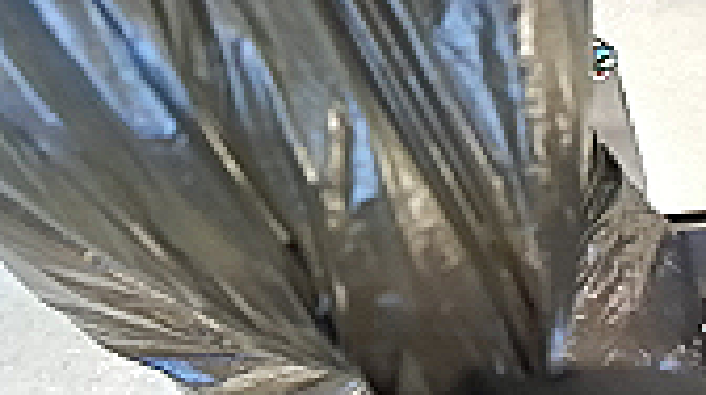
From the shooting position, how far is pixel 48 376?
0.608 meters

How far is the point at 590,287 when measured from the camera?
13.4 cm

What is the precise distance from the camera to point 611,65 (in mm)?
583

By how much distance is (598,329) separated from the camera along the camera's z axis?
5.31 inches

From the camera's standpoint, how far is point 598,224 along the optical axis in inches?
5.17

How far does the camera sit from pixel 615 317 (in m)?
0.135

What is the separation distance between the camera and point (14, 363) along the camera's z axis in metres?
0.595

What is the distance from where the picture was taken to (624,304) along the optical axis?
0.136 meters
